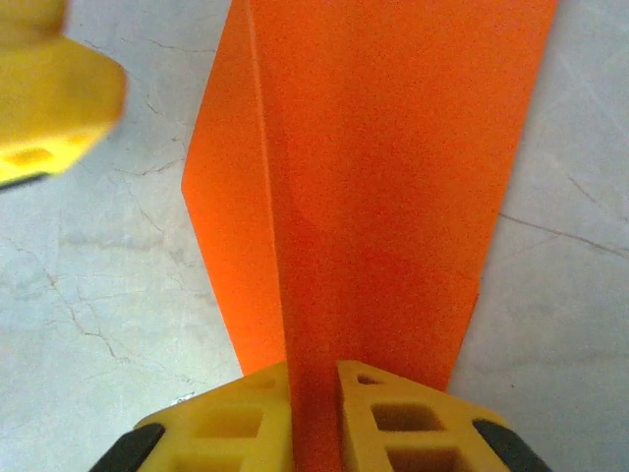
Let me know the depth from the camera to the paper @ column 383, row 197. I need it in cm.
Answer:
9.3
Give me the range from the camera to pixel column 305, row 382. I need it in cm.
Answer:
9.1
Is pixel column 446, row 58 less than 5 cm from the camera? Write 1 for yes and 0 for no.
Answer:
0
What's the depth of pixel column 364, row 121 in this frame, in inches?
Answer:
3.8
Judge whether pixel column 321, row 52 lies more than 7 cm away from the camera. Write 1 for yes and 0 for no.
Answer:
1
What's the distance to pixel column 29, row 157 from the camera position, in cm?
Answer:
10.3
